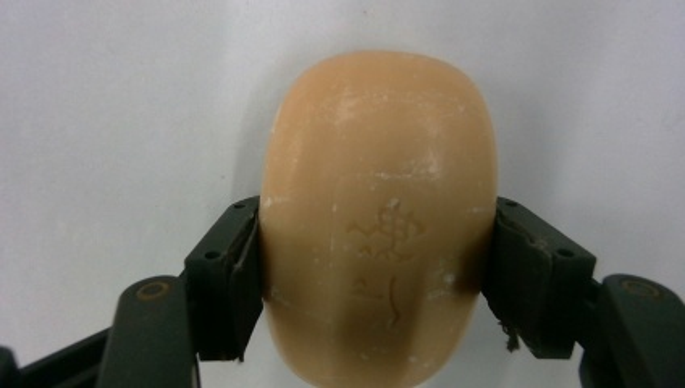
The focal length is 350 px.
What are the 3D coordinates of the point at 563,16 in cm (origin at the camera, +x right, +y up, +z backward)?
(6.3, 5.1, -9.9)

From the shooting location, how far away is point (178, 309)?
2.41 inches

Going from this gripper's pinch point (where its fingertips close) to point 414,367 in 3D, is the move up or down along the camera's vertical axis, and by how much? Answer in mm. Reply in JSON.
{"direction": "down", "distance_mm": 33}

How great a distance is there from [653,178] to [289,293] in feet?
0.404

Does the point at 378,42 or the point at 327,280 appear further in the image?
the point at 378,42

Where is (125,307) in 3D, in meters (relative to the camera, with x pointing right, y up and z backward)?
(-0.038, -0.020, -0.061)

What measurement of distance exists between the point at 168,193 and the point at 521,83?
0.366 feet

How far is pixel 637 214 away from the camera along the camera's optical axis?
0.118m

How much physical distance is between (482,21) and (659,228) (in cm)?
9.6

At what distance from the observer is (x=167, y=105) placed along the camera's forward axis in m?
0.100

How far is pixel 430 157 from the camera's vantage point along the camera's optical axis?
2.85 inches

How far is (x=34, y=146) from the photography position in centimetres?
10.1

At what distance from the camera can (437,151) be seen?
73mm

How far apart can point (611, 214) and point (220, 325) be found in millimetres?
127

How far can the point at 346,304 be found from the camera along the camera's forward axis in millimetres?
78

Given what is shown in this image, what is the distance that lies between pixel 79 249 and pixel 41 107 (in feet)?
0.145

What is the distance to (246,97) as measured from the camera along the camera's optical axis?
101mm

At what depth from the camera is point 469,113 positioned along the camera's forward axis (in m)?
0.078

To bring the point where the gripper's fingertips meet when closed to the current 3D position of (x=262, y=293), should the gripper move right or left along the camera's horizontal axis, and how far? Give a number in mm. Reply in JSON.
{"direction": "left", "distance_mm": 30}

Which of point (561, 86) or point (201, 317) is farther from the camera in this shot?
point (561, 86)

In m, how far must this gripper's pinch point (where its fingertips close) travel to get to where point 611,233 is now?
0.084

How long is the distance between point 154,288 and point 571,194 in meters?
0.123

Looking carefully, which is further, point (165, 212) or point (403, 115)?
point (165, 212)

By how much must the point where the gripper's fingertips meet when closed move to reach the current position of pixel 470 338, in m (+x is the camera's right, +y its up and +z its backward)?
(0.038, -0.046, -0.016)

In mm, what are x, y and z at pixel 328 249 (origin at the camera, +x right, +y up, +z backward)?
(-3, -12, -75)
